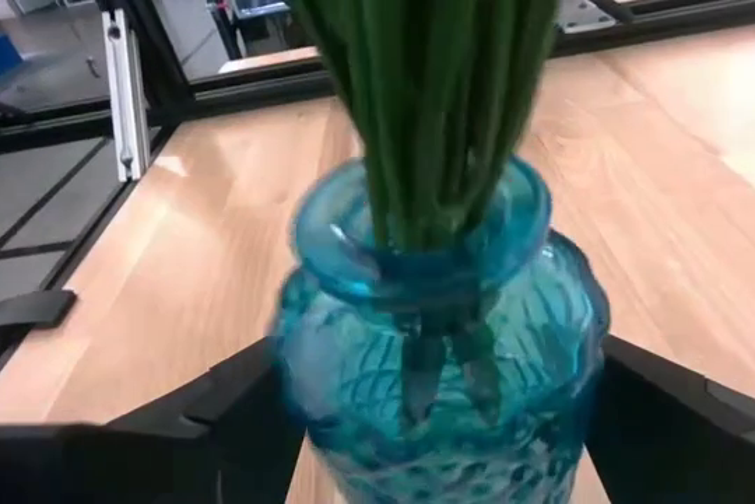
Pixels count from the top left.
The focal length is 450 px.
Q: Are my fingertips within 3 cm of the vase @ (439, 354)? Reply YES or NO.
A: NO
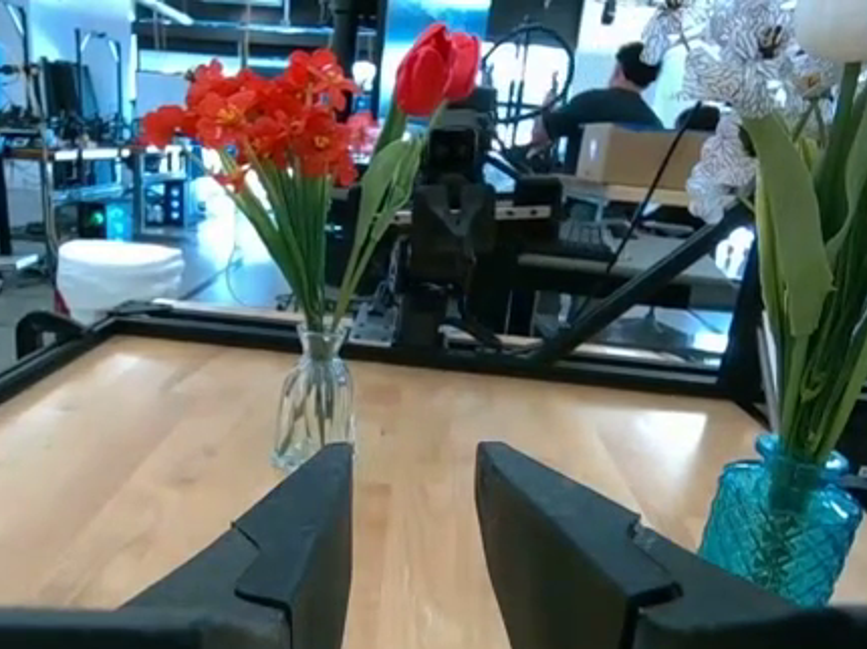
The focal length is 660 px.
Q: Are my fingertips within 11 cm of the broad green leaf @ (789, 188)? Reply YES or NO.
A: NO
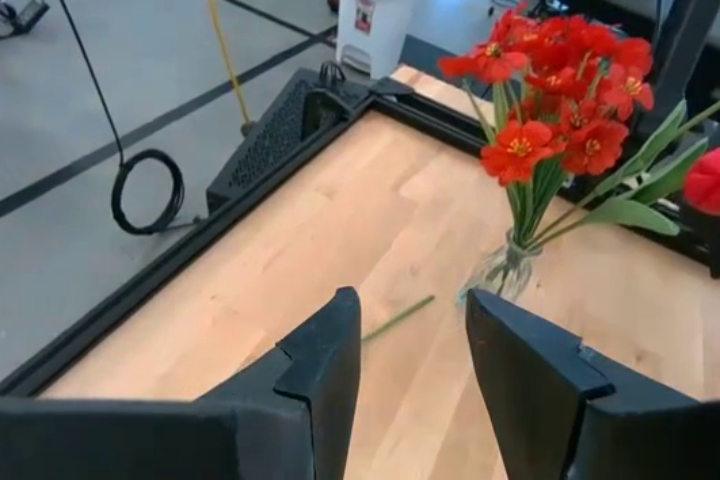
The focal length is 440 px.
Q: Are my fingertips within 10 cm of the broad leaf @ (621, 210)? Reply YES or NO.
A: NO
